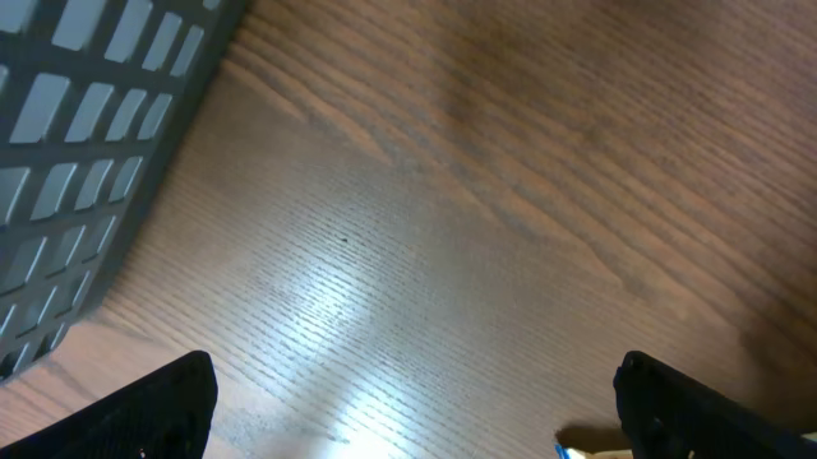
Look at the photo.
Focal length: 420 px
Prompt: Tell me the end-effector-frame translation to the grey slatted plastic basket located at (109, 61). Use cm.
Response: 11.2 to the left, 6.2 up, 9.4 forward

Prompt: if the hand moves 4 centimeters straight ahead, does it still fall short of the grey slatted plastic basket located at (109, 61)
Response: Yep

